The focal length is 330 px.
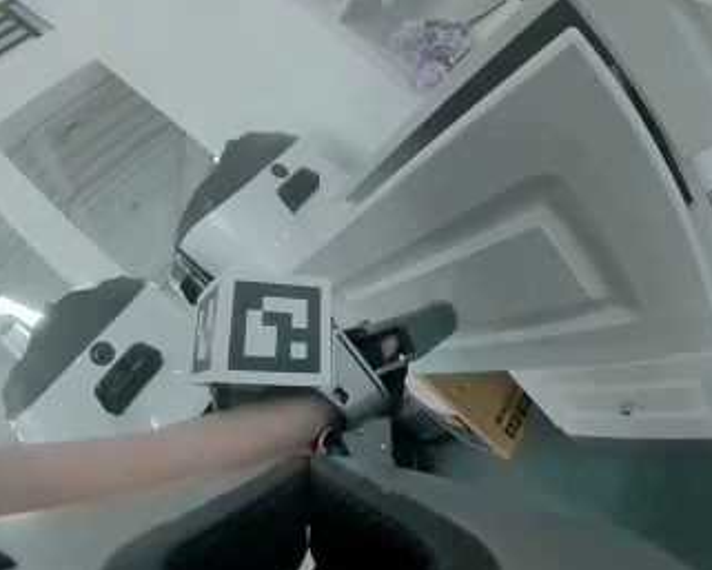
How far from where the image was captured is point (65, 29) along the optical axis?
1268 millimetres

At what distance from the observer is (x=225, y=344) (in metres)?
0.164

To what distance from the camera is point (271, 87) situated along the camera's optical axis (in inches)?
44.44

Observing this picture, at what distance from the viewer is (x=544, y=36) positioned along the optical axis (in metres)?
0.225

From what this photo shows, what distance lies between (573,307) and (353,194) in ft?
1.098

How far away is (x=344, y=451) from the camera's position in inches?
8.02

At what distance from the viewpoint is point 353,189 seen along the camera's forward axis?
18.55 inches

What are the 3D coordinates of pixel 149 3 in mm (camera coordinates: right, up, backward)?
(-812, 1196, -999)

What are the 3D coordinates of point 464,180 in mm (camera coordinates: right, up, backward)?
(65, 61, -192)

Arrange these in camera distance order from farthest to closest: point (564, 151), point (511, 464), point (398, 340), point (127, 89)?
point (127, 89), point (511, 464), point (398, 340), point (564, 151)

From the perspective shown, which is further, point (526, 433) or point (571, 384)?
point (526, 433)

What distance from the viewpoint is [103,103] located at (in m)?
1.904

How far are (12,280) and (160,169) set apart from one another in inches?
77.78

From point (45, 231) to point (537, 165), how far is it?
5.777ft

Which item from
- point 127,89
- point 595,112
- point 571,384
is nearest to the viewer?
point 595,112

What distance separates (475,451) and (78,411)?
3.258ft

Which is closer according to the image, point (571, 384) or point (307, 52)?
point (571, 384)

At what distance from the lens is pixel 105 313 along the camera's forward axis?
2.019ft

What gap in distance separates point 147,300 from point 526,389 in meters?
0.855

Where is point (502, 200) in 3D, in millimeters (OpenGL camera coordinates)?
(87, 50, -191)

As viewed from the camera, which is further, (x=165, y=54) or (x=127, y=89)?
(x=127, y=89)

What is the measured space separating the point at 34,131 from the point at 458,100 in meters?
2.349

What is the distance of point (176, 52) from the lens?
3.803ft
